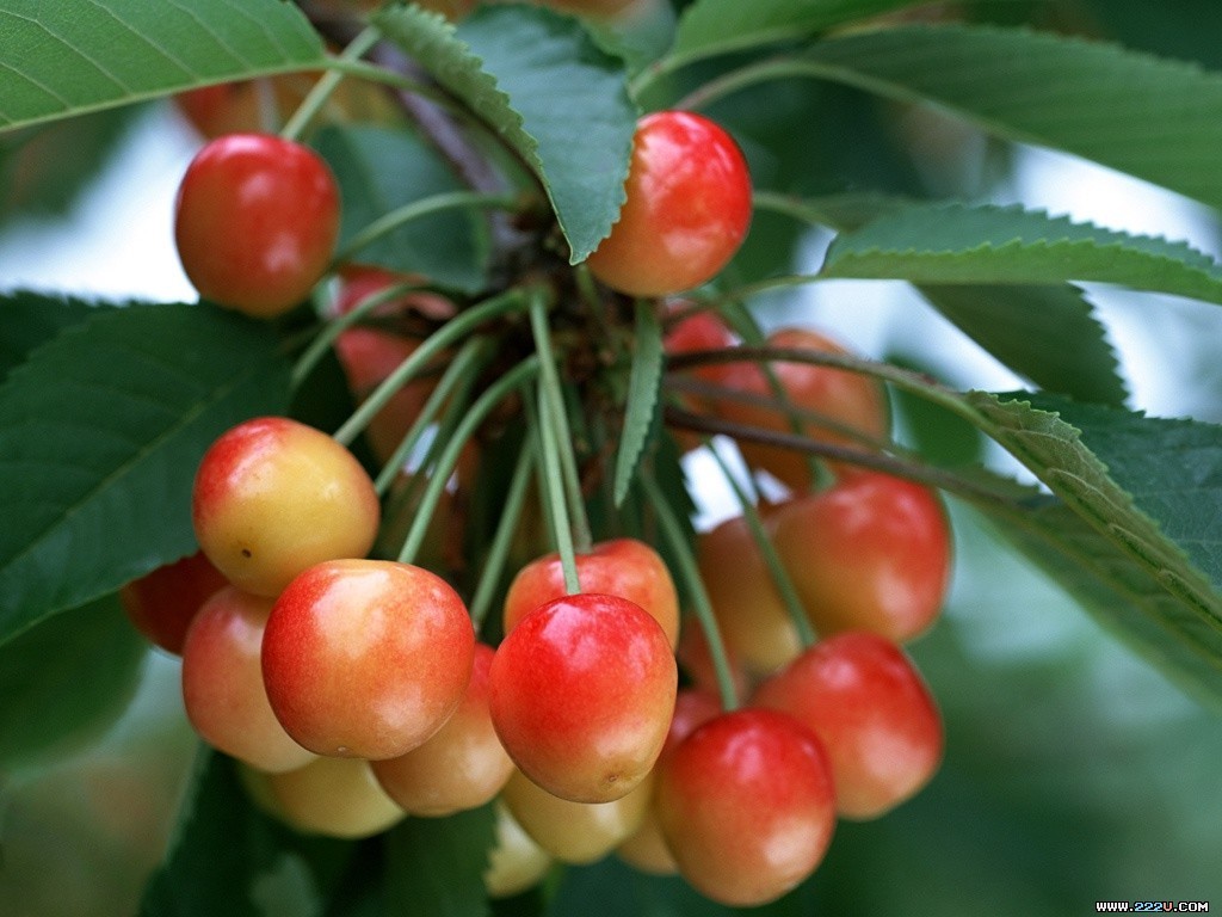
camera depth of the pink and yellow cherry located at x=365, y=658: 21 cm.
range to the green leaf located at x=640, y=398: 23 cm.
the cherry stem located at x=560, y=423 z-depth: 23 cm.
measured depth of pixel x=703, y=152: 23 cm.
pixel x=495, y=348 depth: 26 cm.
